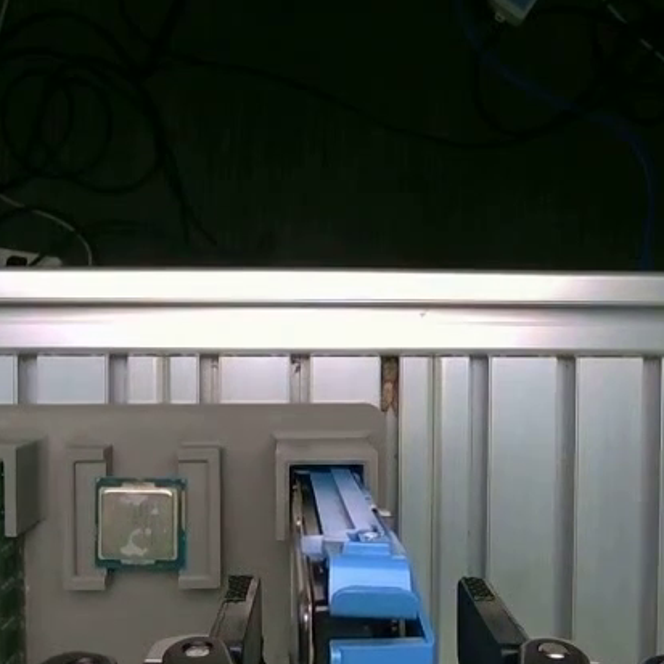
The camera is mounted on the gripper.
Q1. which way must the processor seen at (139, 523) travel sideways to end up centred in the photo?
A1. right

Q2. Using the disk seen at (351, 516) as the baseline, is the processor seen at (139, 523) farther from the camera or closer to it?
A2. farther

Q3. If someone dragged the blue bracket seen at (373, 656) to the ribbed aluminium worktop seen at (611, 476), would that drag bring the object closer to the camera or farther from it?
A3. farther

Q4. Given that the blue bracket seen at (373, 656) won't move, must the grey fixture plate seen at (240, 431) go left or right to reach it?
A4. right

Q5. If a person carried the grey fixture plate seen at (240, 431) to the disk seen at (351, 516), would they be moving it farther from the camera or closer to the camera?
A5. closer

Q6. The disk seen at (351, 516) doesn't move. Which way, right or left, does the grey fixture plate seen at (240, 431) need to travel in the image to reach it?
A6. right

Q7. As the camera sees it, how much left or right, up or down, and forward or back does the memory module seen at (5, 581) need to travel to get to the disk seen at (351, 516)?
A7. 0.134 metres to the right / 0.046 metres up / 0.080 metres back

